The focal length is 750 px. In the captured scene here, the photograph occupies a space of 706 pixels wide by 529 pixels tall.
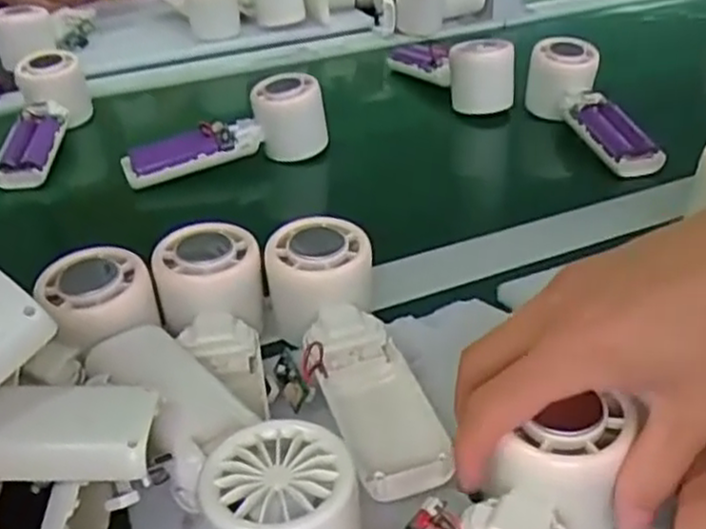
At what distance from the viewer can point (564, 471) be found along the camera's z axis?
0.27 metres

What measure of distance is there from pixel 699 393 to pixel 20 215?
514 millimetres

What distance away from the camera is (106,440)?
0.28 m

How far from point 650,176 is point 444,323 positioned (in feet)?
0.85

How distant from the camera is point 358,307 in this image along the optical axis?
39.0 centimetres

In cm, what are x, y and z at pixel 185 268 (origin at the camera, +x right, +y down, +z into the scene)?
(-8.6, 0.2, 38.3)

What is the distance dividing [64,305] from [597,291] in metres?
0.25

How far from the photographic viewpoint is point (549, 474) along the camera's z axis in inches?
10.56

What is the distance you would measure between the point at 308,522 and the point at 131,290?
18.0 centimetres

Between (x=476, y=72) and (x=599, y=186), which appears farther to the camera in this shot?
(x=476, y=72)

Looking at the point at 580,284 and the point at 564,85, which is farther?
the point at 564,85

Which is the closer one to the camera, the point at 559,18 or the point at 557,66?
the point at 557,66

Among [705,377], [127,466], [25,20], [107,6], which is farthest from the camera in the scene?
[107,6]

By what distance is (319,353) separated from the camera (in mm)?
368

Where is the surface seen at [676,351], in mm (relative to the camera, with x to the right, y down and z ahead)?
(104, 28, 240)

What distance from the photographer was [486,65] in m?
0.65

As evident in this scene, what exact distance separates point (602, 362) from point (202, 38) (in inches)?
28.10

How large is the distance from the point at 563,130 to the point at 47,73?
45.1 cm

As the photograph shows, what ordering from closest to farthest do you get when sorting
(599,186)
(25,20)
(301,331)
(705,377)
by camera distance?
(705,377) < (301,331) < (599,186) < (25,20)

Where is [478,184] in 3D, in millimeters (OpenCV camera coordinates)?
(110, -71, 661)

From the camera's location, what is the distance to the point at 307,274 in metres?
0.38

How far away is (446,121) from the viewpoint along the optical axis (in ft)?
2.23

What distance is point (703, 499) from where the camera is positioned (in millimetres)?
252
